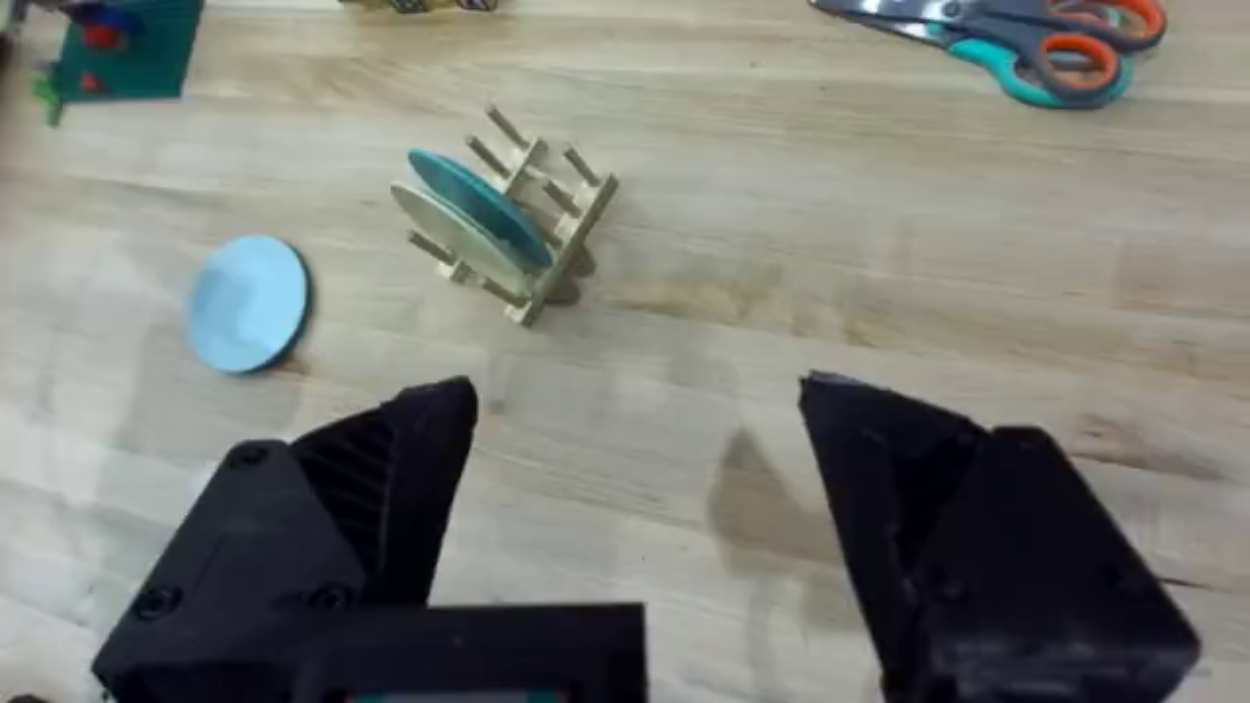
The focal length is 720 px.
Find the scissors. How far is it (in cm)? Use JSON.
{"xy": [1065, 38], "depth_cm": 43.9}
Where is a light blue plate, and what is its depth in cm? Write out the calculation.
Pixel: (249, 293)
Endpoints: (227, 372), (267, 237)
Size in pixels = √((267 - 227)² + (372 - 237)²) = 141 px
True size ≈ 11.5 cm
Distance = focal length · true size / size in pixels = 720 · 11.5 / 141 = 58.7 cm
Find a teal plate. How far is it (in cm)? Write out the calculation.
Pixel: (454, 182)
Endpoints: (413, 150), (549, 255)
Size in pixels = √((549 - 413)² + (255 - 150)²) = 172 px
True size ≈ 10.4 cm
Distance = focal length · true size / size in pixels = 720 · 10.4 / 172 = 43.5 cm
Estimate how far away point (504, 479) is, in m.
0.499
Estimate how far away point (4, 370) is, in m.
0.646
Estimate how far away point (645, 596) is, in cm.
45.8
